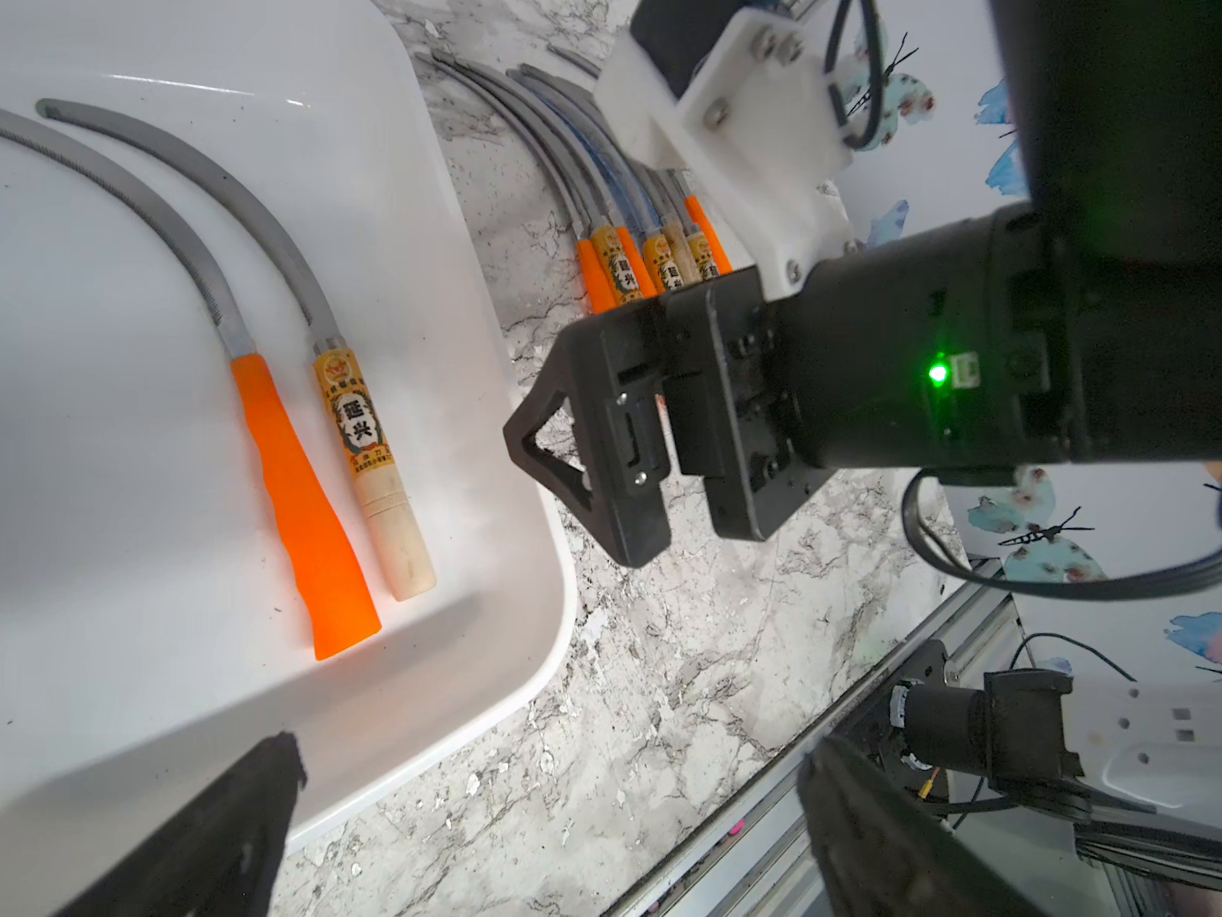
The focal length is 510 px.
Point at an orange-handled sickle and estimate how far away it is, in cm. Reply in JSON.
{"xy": [302, 508], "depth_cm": 24.9}
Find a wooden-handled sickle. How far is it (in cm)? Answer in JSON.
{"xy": [372, 469], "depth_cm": 26.6}
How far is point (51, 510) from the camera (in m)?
0.216
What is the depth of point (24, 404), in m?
0.219
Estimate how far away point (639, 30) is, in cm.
14.1
